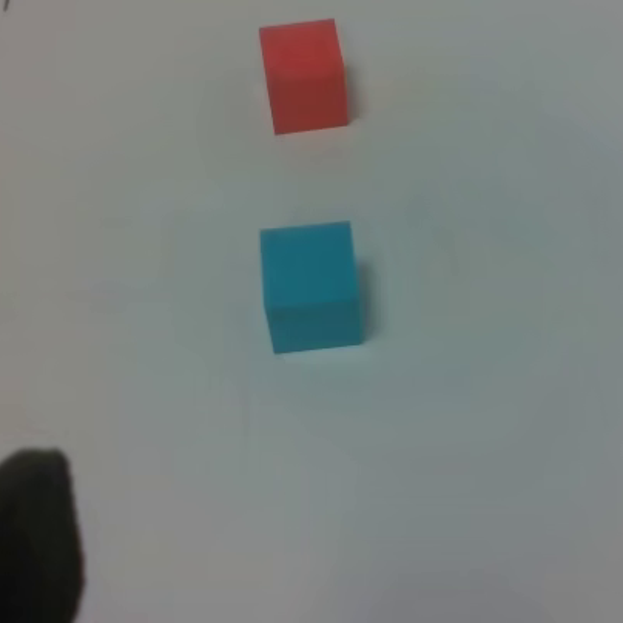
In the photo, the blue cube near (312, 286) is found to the left of the gripper.
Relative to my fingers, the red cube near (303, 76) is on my left.
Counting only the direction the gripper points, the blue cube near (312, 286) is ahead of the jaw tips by 0.262 m.
